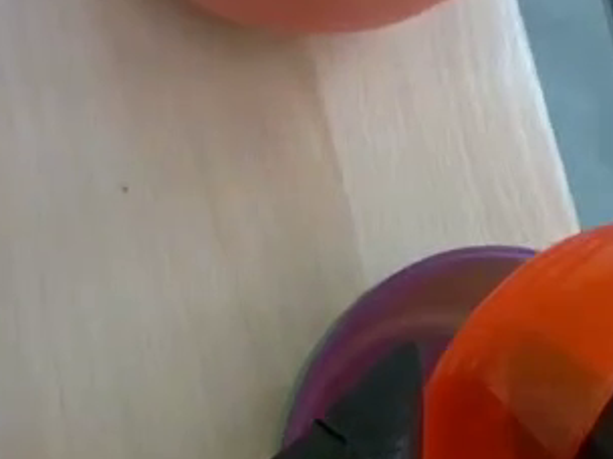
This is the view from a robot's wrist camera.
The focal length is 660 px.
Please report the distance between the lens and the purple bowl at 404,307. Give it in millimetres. Maybe 156 millimetres.
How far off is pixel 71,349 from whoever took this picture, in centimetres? Pixel 71,349 sits about 18.4 centimetres away.
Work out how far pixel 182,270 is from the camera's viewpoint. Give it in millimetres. 196 millimetres, roughly.
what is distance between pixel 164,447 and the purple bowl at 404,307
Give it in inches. It's about 3.1 inches.
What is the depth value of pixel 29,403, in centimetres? Its depth is about 17.8 centimetres.
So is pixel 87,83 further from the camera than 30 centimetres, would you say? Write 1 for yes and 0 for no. 0
